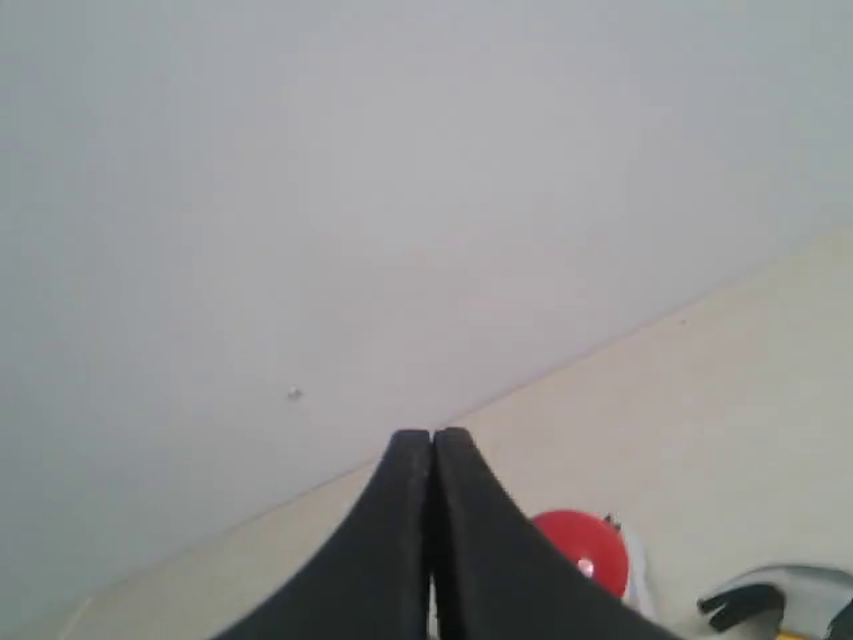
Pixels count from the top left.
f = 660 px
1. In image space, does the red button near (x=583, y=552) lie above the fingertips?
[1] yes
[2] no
[2] no
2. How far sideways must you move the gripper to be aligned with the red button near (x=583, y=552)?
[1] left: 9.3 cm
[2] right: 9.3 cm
[2] right: 9.3 cm
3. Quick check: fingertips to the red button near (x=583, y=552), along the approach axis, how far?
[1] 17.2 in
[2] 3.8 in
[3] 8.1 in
[3] 8.1 in
